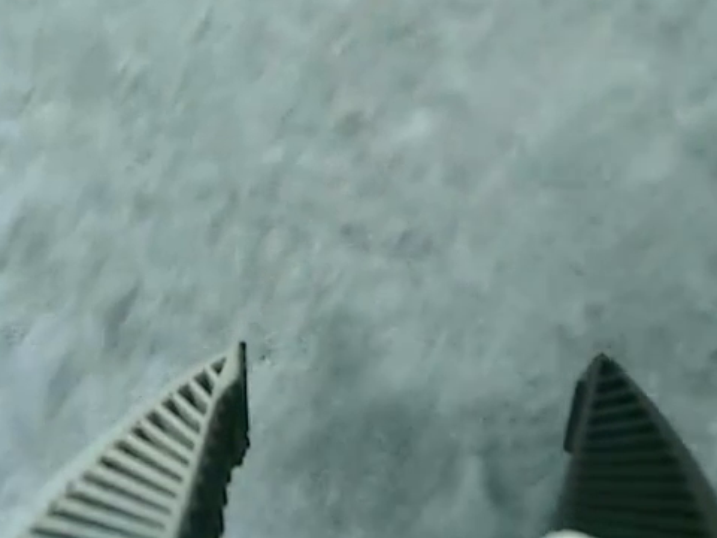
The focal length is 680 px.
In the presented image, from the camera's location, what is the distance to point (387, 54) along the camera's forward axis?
0.546ft

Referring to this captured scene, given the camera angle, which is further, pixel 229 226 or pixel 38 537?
pixel 229 226

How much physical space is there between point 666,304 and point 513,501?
2.17 inches

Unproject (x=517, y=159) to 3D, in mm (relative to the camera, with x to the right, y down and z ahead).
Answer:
(37, -26, 162)

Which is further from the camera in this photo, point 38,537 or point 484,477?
point 484,477

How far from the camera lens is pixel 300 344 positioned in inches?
6.16

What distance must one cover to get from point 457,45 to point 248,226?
68 mm

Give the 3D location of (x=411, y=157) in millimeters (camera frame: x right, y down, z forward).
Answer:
(13, -27, 162)

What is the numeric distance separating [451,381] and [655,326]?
4.6cm

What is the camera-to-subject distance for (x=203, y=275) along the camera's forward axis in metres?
0.159

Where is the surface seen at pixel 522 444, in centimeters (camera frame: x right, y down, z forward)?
(3.6, 3.8, 15.3)

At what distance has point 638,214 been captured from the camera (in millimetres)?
160

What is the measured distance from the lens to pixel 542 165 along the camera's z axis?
0.532 feet

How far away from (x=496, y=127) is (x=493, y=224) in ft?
0.078

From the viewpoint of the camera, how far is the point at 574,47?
169 mm

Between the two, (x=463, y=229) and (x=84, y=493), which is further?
(x=463, y=229)

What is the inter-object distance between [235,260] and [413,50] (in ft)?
0.221

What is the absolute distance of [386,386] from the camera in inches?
6.09

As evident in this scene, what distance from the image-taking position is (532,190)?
161 millimetres

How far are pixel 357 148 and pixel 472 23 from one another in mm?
43

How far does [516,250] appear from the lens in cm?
15.8
